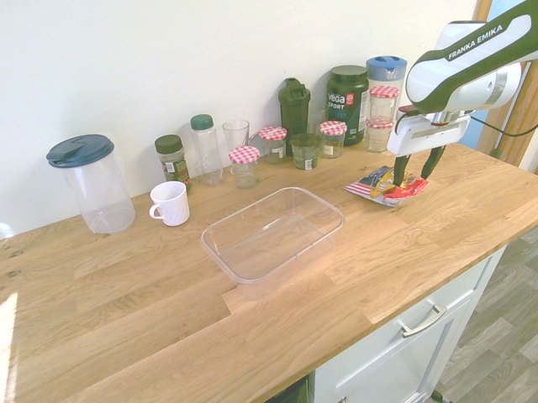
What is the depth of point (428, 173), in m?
0.808
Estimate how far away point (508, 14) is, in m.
0.410
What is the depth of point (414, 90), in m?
0.555
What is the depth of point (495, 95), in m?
0.541
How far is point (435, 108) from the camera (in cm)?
54.6
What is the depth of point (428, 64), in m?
0.528
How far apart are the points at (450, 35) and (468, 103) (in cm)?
13.9
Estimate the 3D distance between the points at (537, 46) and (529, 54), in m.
0.016
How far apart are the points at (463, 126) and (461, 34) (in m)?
0.225
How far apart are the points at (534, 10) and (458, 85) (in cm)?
12.4
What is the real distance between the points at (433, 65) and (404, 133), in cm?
17.0
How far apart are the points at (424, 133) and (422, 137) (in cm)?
0.8
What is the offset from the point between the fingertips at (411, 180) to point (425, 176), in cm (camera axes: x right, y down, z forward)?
3.8, -1.1, 0.7
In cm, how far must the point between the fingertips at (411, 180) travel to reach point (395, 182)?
4.9
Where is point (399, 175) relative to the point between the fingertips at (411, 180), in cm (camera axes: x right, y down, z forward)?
-4.5, -0.9, -4.3
